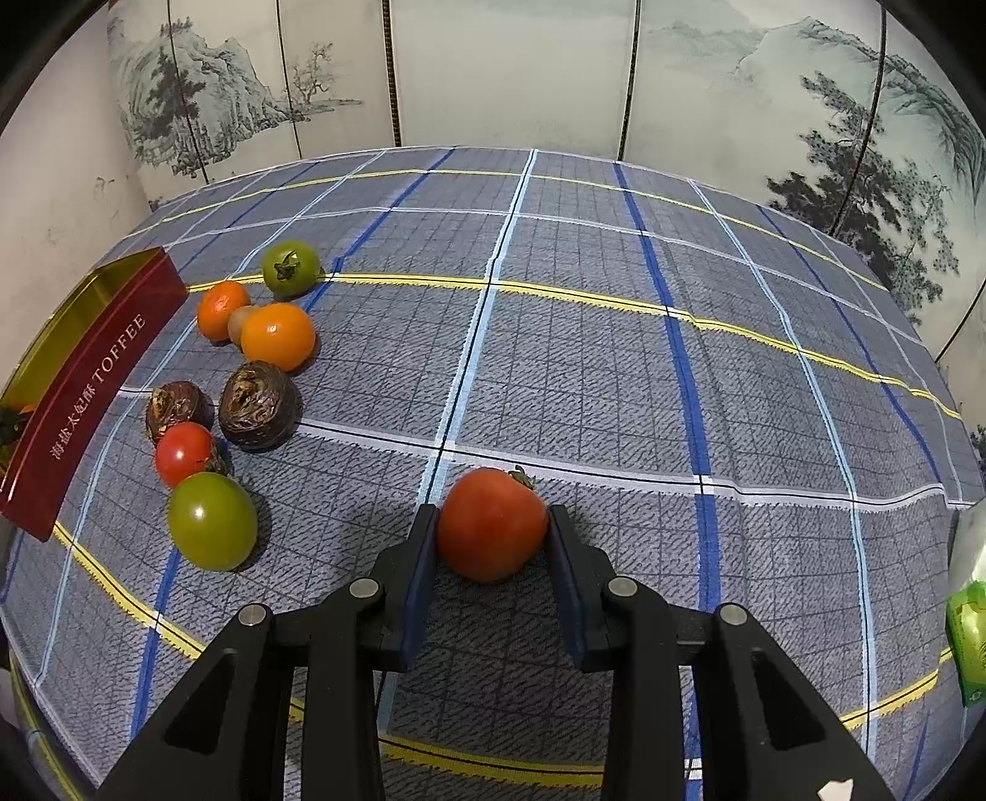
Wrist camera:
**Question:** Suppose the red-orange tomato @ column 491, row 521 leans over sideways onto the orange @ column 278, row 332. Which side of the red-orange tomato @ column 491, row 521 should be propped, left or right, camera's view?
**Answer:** left

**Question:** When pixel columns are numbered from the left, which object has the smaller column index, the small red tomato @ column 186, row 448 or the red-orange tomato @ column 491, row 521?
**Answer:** the small red tomato

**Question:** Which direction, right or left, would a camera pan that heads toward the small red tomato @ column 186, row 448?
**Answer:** left

